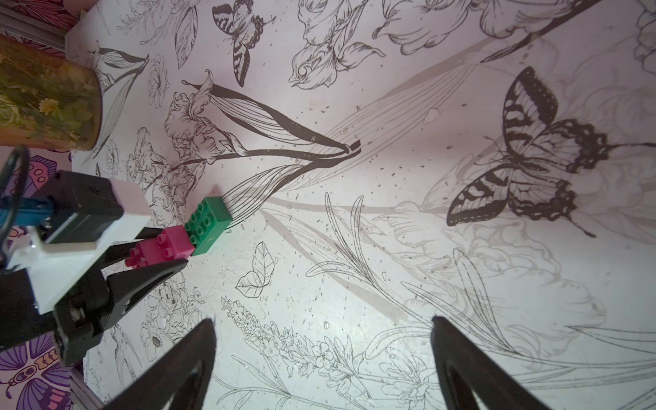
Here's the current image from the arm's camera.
### Distance of point (x=138, y=362) from the lens?
38.0 centimeters

### Is point (x=364, y=242) less than 29 centimeters from the camera? (Y/N)
Y

### Between point (x=491, y=226) and point (x=341, y=104), which is nearer the lens?
point (x=491, y=226)

### From where this photo was taken, how far away is point (x=83, y=317)?
16.6 centimeters

### i need the depth for point (x=358, y=384)
18.6 centimeters

### What is the depth value of point (x=375, y=310)?
17.7 centimeters

